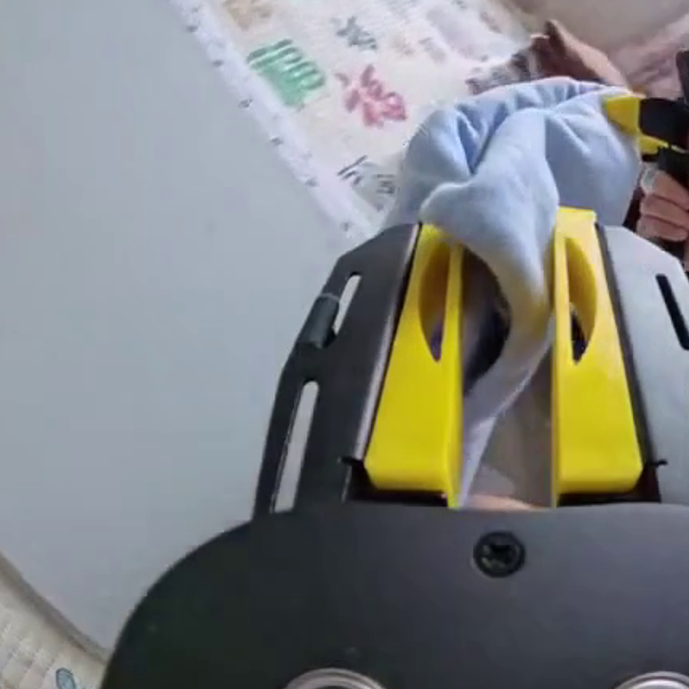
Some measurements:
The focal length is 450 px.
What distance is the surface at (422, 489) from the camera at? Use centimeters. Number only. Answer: 7.1
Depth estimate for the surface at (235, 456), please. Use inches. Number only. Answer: 13.9
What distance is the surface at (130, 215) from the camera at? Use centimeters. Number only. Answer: 37.2
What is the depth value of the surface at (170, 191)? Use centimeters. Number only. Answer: 39.5
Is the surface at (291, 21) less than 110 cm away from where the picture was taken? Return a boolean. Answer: True
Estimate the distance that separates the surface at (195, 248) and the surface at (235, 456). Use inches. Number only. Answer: 6.8
